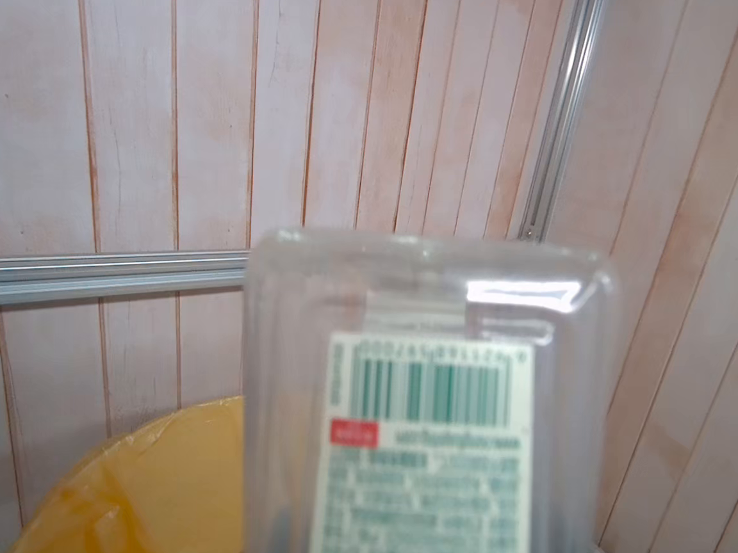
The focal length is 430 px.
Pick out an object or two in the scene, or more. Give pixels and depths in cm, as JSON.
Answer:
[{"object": "bottle", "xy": [426, 415], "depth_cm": 6.1}]

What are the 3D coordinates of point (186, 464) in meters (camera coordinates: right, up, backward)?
(-0.147, -0.144, -0.370)

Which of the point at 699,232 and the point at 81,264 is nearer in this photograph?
the point at 81,264

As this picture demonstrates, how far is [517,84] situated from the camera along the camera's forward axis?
2.096ft

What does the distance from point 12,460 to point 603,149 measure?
0.82 metres

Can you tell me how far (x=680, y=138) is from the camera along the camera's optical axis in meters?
0.56

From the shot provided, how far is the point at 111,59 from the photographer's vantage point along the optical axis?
0.40 metres

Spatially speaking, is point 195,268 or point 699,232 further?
point 699,232

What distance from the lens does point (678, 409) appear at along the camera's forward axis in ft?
1.93

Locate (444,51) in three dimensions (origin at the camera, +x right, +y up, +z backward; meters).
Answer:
(0.102, 0.277, -0.563)

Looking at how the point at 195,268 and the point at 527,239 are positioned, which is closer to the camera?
the point at 195,268

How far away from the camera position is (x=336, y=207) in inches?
22.03

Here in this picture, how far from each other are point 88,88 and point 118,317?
20.3 centimetres

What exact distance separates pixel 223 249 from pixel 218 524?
256 millimetres

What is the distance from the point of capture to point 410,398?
0.06 metres

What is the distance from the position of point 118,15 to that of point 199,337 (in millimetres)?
303

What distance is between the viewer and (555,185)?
70.7cm

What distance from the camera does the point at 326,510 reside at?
0.200ft
